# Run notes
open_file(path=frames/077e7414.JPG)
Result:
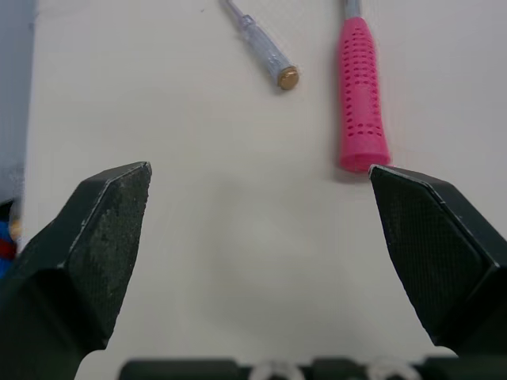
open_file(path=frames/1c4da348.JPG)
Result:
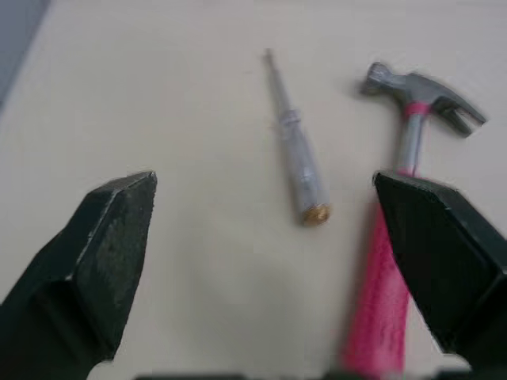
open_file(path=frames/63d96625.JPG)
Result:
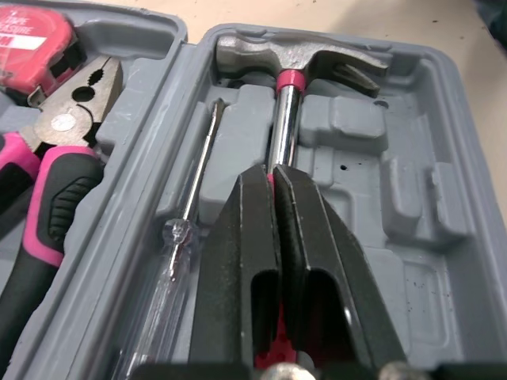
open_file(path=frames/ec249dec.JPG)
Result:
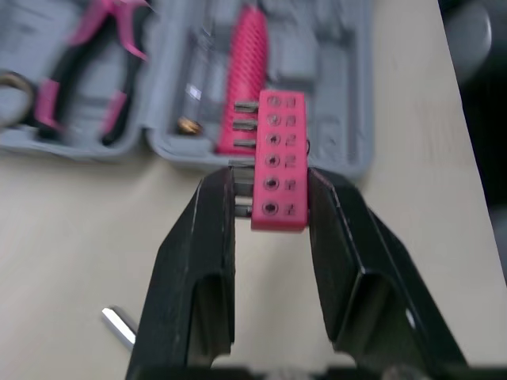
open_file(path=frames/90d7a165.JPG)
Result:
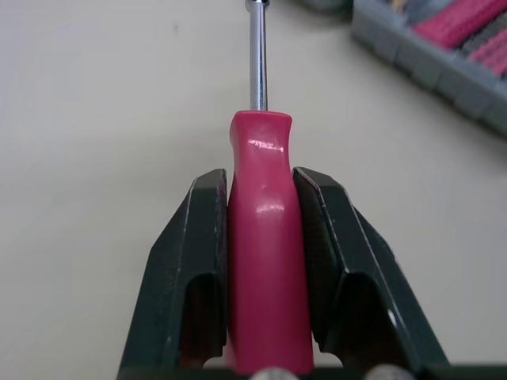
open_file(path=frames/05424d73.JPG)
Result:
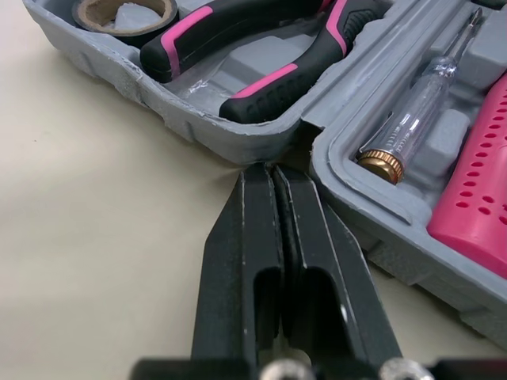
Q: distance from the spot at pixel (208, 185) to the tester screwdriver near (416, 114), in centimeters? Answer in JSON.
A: {"estimate_cm": 7.5}
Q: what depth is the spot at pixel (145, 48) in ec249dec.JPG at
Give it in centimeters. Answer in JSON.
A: {"estimate_cm": 19.4}
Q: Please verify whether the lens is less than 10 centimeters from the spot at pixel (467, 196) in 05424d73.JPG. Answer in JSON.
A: {"estimate": true}
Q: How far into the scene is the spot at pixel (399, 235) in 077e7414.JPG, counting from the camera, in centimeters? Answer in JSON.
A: {"estimate_cm": 8.2}
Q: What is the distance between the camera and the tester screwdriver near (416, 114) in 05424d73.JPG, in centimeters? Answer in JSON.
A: {"estimate_cm": 10.4}
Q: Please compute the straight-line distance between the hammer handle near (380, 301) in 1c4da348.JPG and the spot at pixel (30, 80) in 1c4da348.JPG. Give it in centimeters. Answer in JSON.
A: {"estimate_cm": 26.5}
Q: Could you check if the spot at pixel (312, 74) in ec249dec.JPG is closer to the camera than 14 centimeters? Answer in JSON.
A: {"estimate": false}
